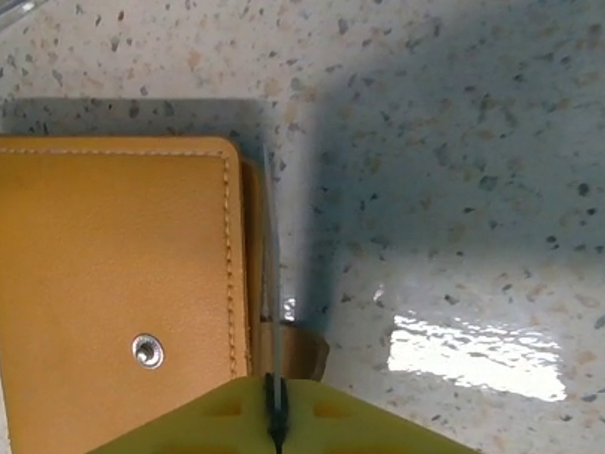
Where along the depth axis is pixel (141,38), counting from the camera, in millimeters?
Depth: 136 mm.
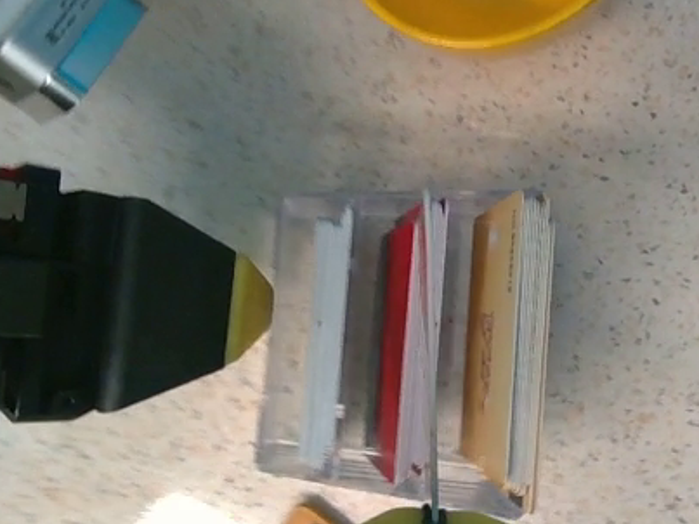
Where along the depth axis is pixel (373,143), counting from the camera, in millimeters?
Depth: 297 mm.
